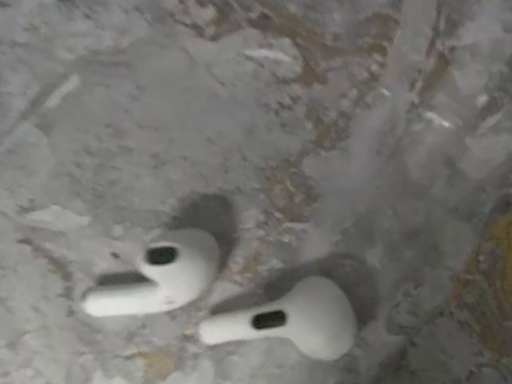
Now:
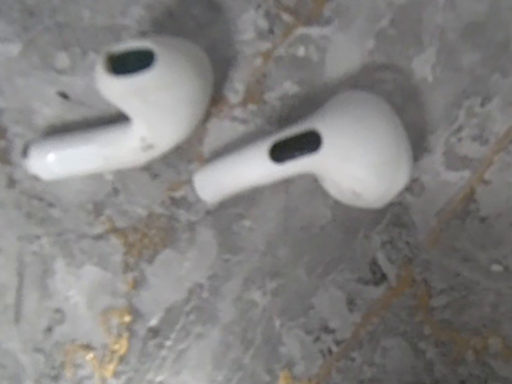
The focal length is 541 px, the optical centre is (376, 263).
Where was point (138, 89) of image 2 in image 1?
[164, 271]
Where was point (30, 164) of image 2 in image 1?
[86, 305]
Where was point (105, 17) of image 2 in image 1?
[150, 204]
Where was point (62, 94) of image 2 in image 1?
[114, 254]
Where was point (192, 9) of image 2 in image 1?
[210, 203]
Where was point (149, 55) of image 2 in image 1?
[173, 251]
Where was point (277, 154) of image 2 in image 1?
[256, 323]
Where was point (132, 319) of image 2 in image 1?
out of view
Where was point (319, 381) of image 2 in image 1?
out of view
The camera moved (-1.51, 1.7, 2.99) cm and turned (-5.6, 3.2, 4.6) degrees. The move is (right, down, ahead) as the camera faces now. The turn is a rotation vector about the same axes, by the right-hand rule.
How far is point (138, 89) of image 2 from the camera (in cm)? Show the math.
Same point in image 1: (164, 271)
Lens distortion: small, but non-square pixels can throw off triangulation
Depth: about 7.2 cm
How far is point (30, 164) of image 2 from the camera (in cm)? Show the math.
Same point in image 1: (86, 305)
Lens distortion: small, but non-square pixels can throw off triangulation
Depth: about 8.3 cm
